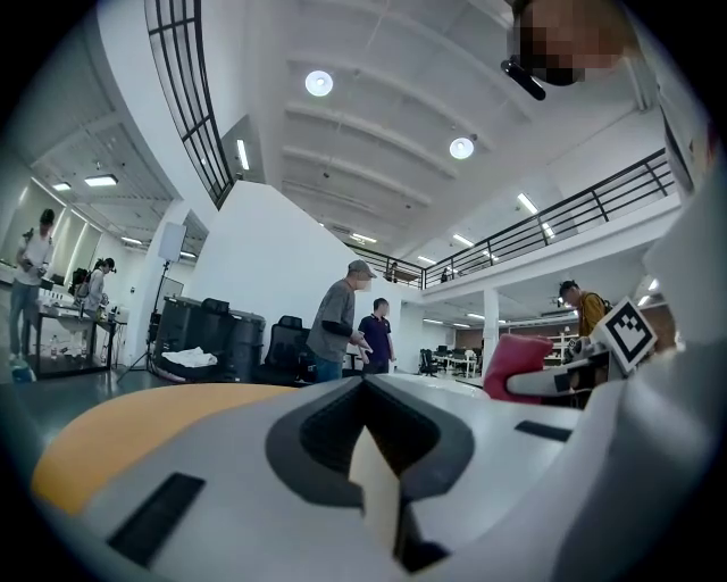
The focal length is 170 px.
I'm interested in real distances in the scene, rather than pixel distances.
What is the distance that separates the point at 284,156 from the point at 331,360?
6.40 m

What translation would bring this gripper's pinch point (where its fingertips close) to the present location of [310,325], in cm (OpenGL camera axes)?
(-86.6, -50.2, -269.0)

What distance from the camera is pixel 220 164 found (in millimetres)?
2289

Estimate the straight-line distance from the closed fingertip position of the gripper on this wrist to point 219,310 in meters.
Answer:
2.31

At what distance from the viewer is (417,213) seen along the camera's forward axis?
6.37m

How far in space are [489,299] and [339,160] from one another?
5.78 meters

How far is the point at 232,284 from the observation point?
243.3cm

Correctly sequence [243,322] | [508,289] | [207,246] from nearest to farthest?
1. [243,322]
2. [207,246]
3. [508,289]

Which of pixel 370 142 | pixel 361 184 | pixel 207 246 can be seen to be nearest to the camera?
pixel 207 246

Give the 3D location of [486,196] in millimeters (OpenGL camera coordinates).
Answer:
(3620, 2805, -3946)

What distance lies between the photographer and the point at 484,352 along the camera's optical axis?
299.3 centimetres

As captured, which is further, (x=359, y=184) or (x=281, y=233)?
(x=359, y=184)

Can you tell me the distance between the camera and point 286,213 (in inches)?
118.57

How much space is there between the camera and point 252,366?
1821 millimetres

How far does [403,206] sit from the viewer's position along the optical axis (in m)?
6.15

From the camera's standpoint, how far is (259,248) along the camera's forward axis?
2705 millimetres

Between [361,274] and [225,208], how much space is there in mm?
3154

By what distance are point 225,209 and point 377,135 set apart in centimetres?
416.5

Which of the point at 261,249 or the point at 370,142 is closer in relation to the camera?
the point at 261,249

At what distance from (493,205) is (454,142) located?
278.9 cm

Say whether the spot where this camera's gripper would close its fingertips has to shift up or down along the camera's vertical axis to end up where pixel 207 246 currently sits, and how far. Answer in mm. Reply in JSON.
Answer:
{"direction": "up", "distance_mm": 877}

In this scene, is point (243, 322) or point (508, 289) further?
point (508, 289)

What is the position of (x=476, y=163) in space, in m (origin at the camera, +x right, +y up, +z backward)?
(3.391, 3.838, -3.798)

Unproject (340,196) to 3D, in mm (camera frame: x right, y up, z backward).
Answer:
(-816, 3673, -5996)

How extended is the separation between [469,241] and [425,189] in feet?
9.39

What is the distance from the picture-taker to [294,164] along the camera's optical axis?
15.800 ft

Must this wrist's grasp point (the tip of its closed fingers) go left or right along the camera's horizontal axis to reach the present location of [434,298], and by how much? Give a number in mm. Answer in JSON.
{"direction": "right", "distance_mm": 2225}
